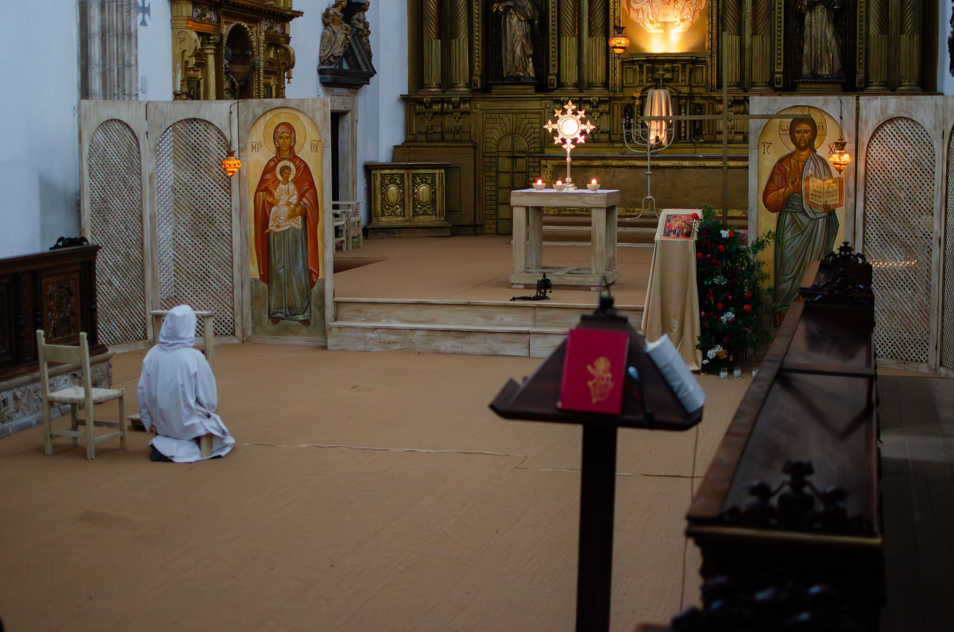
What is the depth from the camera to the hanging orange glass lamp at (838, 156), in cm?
860.2
